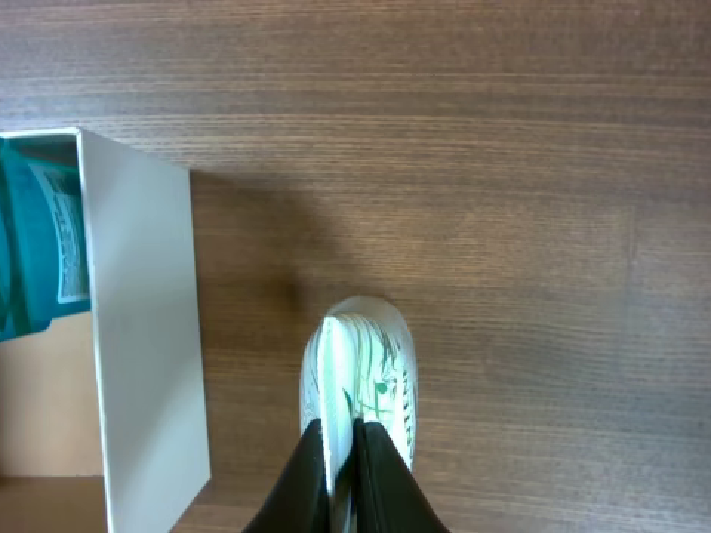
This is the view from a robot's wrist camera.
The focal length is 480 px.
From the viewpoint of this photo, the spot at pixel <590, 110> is 0.265 meters away.
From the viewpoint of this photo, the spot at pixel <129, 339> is 0.204 meters away.
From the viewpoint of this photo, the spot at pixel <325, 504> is 0.069 meters away.
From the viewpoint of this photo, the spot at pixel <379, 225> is 0.276 meters away.
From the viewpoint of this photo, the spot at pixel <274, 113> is 0.277 meters away.
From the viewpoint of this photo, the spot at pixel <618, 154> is 0.265 meters away.
